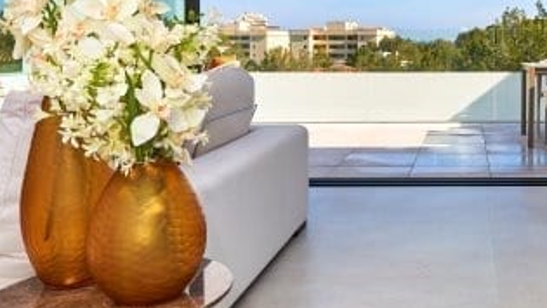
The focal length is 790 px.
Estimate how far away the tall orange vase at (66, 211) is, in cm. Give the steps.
Edge pixels: (46, 114), (71, 288)
Physical span ~ 30.8 cm
Span in pixels = sqrt((71 - 46)**2 + (288 - 114)**2) = 176 px
Distance from the camera = focal length * physical span / span in pixels = 790 * 30.8 / 176 = 138.2 cm
